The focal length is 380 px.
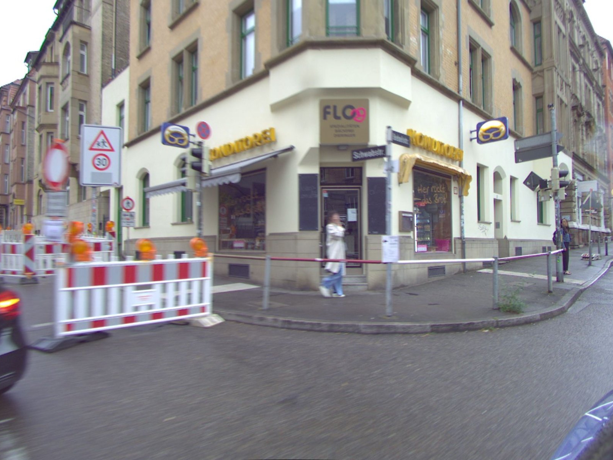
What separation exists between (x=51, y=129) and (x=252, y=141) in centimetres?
2407

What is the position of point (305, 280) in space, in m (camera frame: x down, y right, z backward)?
(1.12, -0.03, -8.77)

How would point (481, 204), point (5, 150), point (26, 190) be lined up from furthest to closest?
point (5, 150)
point (26, 190)
point (481, 204)

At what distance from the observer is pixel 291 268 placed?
8884mm

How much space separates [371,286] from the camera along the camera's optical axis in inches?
345

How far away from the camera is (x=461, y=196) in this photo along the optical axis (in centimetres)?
1209

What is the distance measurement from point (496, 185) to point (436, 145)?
20.8ft

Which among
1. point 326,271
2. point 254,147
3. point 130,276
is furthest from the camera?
point 254,147

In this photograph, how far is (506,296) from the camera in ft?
25.5

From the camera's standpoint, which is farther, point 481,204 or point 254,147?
point 481,204

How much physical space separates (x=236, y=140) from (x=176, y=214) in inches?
176

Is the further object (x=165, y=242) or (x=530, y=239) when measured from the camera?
(x=530, y=239)

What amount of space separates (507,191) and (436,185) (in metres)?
5.68

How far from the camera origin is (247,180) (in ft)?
40.3

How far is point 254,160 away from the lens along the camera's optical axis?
9.30m

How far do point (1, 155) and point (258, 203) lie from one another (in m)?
47.8

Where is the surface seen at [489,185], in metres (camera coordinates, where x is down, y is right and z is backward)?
(-1.50, 6.41, -13.60)

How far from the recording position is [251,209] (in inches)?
399

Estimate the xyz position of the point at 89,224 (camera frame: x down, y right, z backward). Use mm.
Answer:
(-292, -11153, -19095)

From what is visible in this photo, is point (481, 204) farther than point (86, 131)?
Yes

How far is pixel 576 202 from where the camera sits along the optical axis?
23120 millimetres

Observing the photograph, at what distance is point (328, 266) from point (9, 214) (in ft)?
159

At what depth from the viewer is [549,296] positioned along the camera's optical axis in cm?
792
